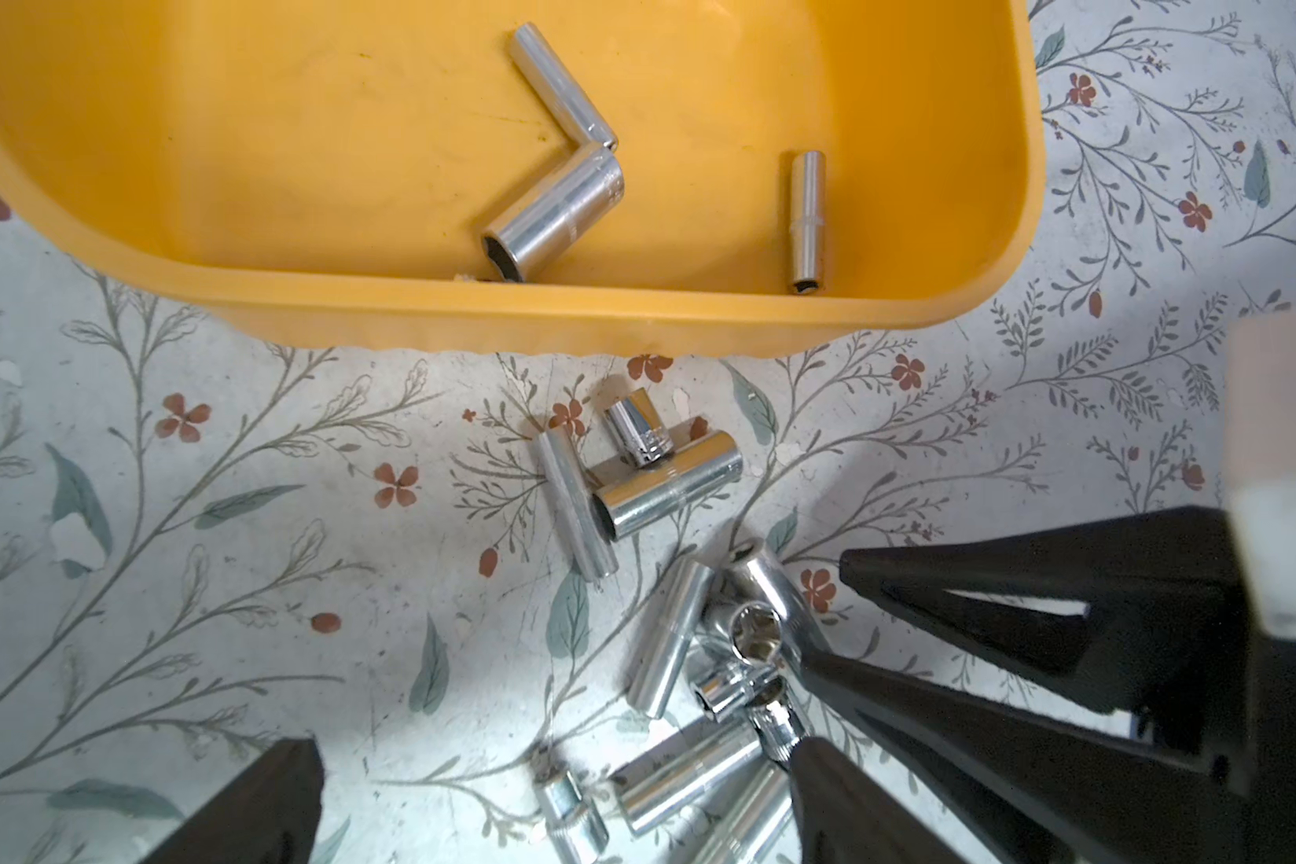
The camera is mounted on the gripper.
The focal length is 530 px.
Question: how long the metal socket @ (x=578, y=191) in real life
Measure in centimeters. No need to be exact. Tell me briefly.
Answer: End to end, the metal socket @ (x=578, y=191) spans about 5 cm.

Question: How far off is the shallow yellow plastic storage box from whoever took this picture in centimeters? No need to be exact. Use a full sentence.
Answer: From the viewpoint of this photo, the shallow yellow plastic storage box is 16 cm away.

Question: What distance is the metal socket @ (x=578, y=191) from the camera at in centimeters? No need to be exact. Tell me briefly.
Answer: The metal socket @ (x=578, y=191) is at a depth of 17 cm.

